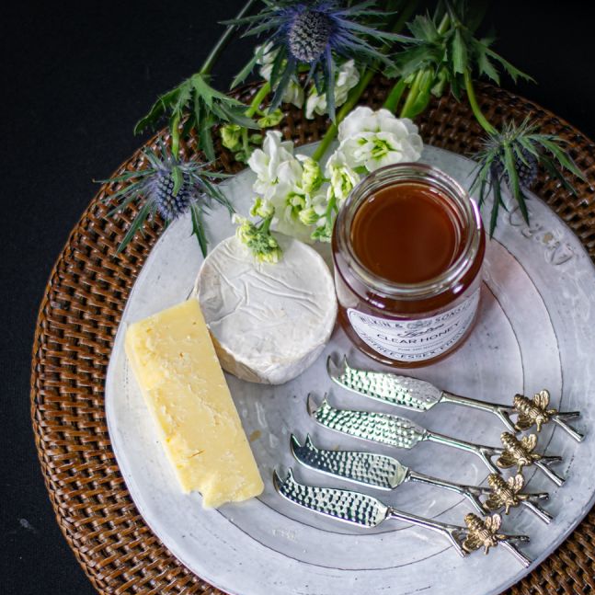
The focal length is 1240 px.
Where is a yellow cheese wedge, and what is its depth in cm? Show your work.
Pixel: (193, 404)
Endpoints: (156, 315), (232, 499)
Size in pixels = sqrt((232 - 156)**2 + (499 - 315)**2) = 199 px
True size ~ 9.9 cm
Distance from the camera = focal length * true size / size in pixels = 1240 * 9.9 / 199 = 61.7 cm
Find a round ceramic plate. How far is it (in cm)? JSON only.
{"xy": [389, 554], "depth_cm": 62.5}
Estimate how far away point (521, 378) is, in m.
0.64
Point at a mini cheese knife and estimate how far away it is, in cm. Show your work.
Pixel: (401, 474)
Endpoints: (292, 452), (550, 517)
Size in pixels = sqrt((550 - 292)**2 + (517 - 452)**2) = 266 px
True size ~ 13.5 cm
Distance from the camera = focal length * true size / size in pixels = 1240 * 13.5 / 266 = 62.9 cm
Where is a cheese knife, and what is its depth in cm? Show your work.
Pixel: (382, 511)
Endpoints: (273, 484), (529, 559)
Size in pixels = sqrt((529 - 273)**2 + (559 - 484)**2) = 267 px
True size ~ 13.5 cm
Distance from the camera = focal length * true size / size in pixels = 1240 * 13.5 / 267 = 62.7 cm
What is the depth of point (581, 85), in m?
0.78
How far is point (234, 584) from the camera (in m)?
0.62
